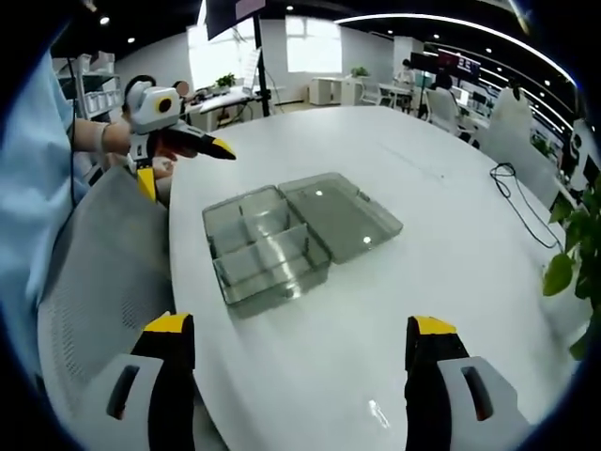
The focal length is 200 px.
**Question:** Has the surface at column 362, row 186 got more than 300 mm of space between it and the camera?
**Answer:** yes

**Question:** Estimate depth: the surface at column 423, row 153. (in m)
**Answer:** 0.488 m

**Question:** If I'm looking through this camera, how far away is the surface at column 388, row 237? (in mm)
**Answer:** 231 mm

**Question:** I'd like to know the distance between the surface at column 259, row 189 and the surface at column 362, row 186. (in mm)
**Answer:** 196 mm

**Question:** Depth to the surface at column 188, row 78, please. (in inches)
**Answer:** 109.8 in

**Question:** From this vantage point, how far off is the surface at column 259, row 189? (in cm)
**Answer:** 28.8 cm

